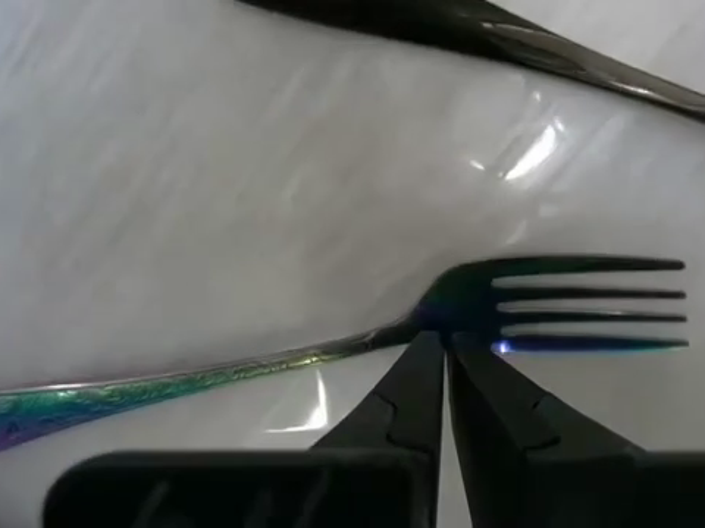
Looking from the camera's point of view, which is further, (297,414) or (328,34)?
(297,414)

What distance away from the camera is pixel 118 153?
103 millimetres

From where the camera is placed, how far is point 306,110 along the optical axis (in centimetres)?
9.8

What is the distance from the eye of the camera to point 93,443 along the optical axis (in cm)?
12.3

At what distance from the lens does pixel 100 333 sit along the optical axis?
0.12 metres

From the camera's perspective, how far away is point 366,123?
98mm

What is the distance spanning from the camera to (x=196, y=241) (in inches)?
4.22

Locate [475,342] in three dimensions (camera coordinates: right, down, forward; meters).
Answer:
(0.026, 0.016, 0.097)

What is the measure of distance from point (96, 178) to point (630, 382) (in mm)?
131

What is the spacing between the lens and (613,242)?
10.2 cm

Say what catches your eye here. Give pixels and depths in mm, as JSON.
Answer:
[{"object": "single iridescent blue-teal fork", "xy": [517, 307], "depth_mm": 108}, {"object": "dark fork handle", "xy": [591, 59], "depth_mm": 92}]

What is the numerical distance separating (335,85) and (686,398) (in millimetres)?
114

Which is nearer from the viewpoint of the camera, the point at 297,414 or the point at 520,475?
the point at 520,475

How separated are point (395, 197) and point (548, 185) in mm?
33

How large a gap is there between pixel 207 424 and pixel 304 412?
0.02 meters

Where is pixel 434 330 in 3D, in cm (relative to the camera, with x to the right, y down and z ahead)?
(1.9, 1.6, 11.0)

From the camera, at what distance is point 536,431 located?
6.0cm

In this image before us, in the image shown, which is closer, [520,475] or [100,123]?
[520,475]
